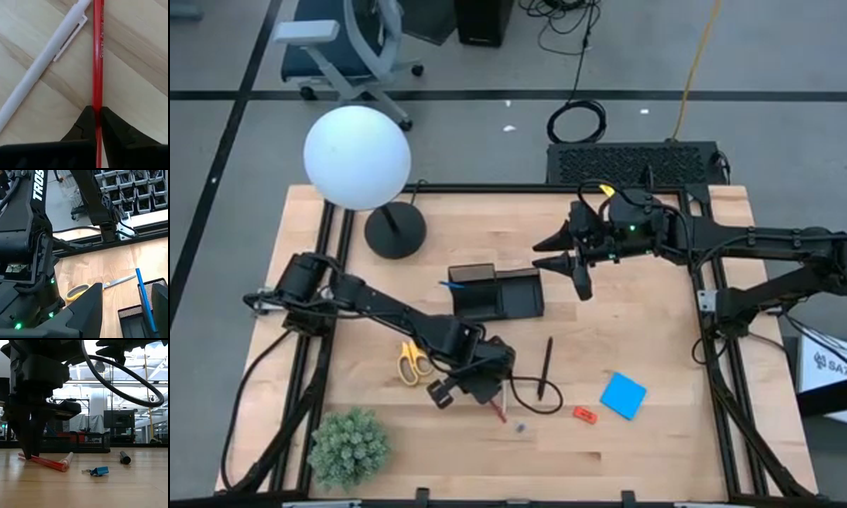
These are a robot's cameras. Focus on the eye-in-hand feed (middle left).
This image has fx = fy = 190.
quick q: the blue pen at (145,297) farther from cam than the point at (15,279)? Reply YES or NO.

YES.

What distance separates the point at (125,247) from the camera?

61.1 centimetres.

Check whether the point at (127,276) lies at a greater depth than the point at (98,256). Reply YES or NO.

NO.

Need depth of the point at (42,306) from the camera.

28.1 centimetres.

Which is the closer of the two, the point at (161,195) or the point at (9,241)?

The point at (9,241).

